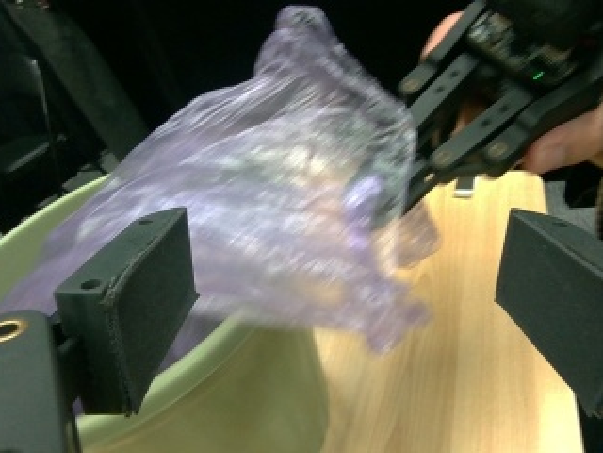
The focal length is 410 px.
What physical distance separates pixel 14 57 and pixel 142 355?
2.250 metres

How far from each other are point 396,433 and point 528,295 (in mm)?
264

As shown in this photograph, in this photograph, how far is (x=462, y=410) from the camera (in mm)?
305

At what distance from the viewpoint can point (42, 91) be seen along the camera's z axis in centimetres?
179.6

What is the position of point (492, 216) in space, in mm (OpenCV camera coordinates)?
(214, -12, 451)

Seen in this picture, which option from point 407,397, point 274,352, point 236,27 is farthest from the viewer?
point 236,27

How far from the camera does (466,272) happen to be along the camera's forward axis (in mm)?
400

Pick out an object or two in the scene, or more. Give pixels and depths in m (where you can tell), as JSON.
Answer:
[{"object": "bag", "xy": [291, 189]}, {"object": "bin", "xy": [234, 397], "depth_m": 0.210}]

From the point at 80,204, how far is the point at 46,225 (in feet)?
0.088

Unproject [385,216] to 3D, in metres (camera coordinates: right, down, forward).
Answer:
(0.035, -0.004, 0.172)

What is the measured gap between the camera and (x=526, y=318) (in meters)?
0.086

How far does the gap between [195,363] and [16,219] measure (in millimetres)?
2398

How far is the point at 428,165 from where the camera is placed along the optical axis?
0.179 metres

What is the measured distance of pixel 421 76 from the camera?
0.648ft

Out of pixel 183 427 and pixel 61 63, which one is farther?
pixel 61 63

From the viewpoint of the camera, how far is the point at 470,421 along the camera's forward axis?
0.297 m

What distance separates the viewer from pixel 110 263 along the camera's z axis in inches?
3.00

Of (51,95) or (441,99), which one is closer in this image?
(441,99)
